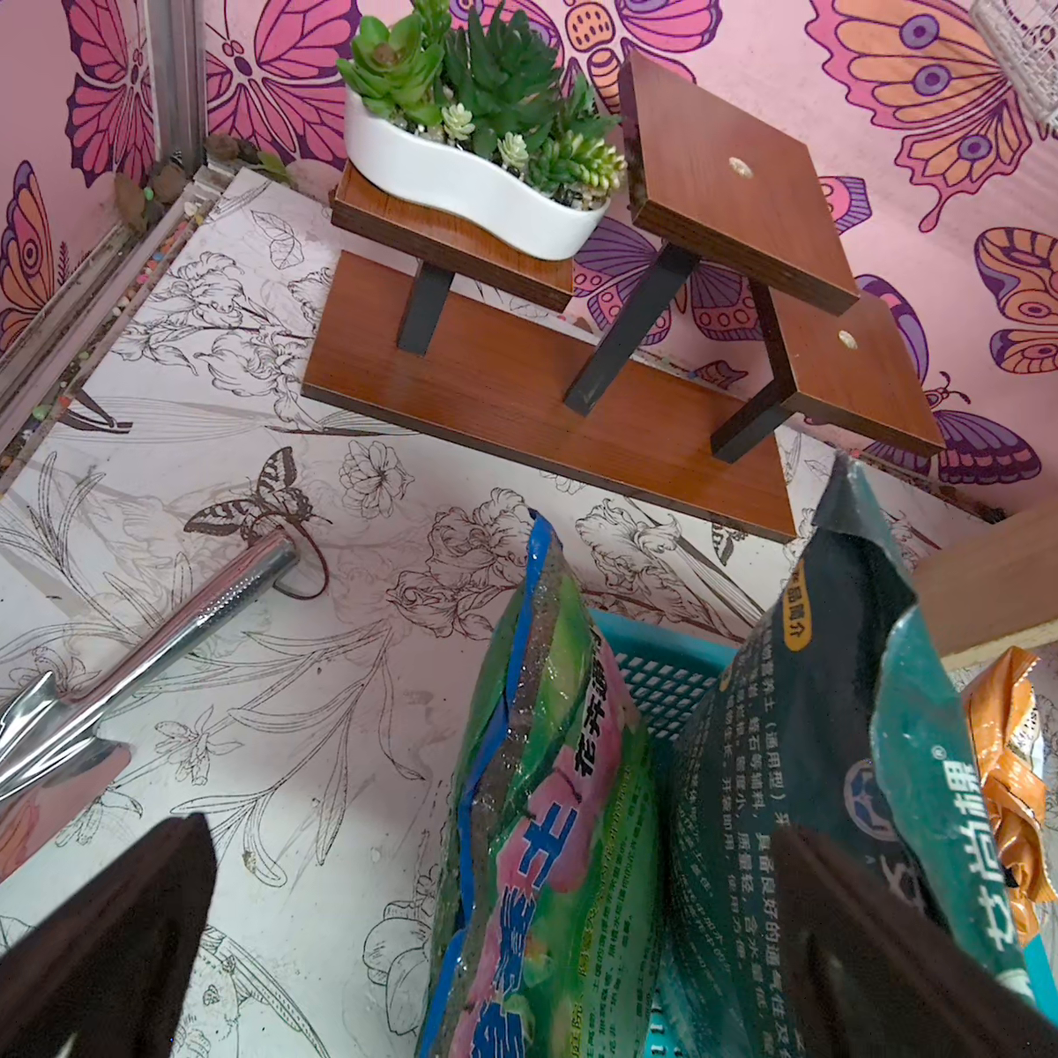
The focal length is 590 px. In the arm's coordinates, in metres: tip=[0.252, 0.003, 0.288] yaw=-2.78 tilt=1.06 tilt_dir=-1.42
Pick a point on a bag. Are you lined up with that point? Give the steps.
Bag: pixel (547, 942)
Where the gripper would land if lowered straight down: (312, 895)
Error right in the image ≈ 0.068 m
Error up in the image ≈ -0.016 m
Image right, in the arm's axes = (cos(yaw), sin(yaw)) = (cos(-2.78), sin(-2.78)) = (-0.935, -0.354)
Image up, in the arm's axes = (-sin(yaw), cos(yaw)) = (0.354, -0.935)
Move = error right × image right + error up × image up = 0.068 × (-0.935, -0.354) + (-0.016) × (0.354, -0.935) = (-0.069, -0.009) m
Goal = tip + move = (0.252, 0.003) + (-0.069, -0.009) = (0.183, -0.006) m
Length of the move = √((-0.069)² + (-0.009)²) = 0.070 m
Lined up (within 0.02 m)? 0.070 ≥ 0.02, so no
